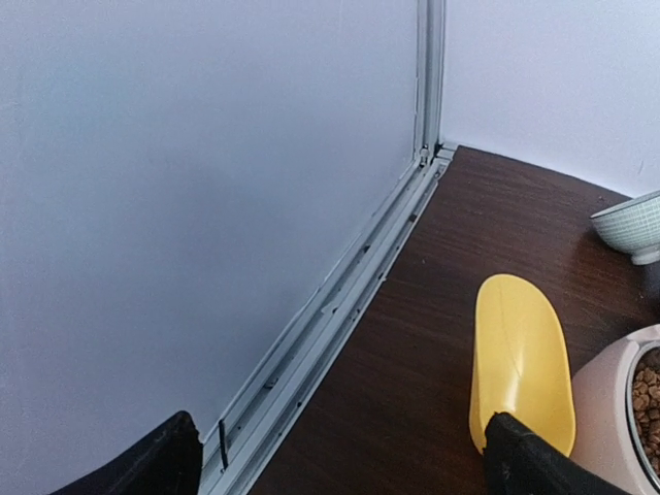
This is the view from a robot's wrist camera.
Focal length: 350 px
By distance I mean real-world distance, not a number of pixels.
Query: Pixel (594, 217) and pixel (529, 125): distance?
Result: 18.9cm
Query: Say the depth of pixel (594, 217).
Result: 26.8cm
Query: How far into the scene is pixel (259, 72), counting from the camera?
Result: 17.2cm
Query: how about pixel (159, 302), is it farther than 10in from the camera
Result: no
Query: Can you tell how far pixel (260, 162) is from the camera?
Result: 19.8cm
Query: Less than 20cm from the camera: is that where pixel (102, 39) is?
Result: yes
